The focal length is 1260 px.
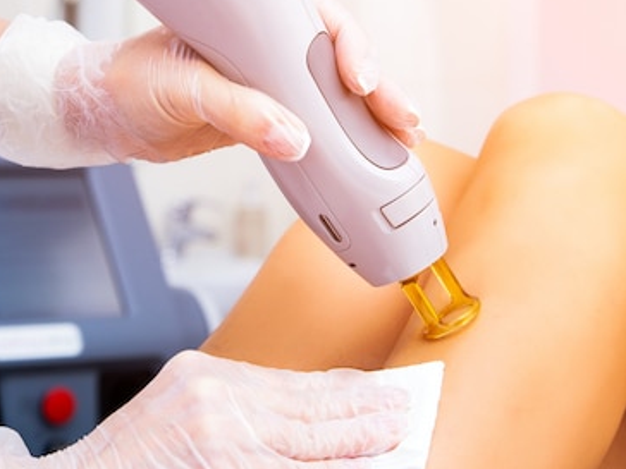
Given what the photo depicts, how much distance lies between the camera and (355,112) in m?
0.76

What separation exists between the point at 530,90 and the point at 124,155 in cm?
124

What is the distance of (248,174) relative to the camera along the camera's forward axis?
8.72 feet

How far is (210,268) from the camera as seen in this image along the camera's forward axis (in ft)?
7.09

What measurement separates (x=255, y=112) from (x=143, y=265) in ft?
3.42

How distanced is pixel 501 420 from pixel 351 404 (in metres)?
0.09

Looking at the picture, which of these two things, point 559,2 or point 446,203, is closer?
point 446,203

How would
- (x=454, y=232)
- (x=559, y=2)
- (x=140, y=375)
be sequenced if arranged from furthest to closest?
(x=559, y=2) → (x=140, y=375) → (x=454, y=232)

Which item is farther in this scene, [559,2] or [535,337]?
[559,2]

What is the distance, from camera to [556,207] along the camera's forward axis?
0.85 m

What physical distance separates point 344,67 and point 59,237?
1.06 meters

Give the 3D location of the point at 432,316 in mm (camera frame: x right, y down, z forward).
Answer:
(76, 53, 809)

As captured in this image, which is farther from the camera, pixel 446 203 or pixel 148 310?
pixel 148 310

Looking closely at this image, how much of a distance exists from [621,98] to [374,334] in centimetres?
116

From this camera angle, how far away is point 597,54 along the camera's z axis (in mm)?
1994

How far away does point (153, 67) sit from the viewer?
33.1 inches

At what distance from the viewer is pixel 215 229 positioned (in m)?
2.63

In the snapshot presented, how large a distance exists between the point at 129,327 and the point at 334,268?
0.78 metres

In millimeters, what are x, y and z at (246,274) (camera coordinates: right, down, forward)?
(-109, 65, 2064)

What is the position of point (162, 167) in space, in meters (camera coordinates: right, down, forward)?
(-0.32, -0.14, 2.62)

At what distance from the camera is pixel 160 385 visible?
754 millimetres

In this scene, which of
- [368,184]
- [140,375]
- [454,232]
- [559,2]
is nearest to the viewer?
[368,184]

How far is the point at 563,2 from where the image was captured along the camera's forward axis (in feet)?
6.63
